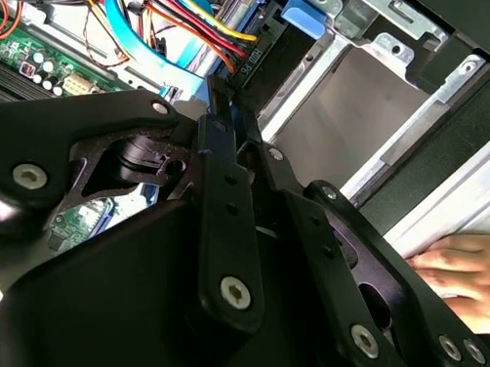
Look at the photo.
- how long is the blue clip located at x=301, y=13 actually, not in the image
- Approx. 1.7 cm
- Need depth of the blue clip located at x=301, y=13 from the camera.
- Approx. 13.9 cm
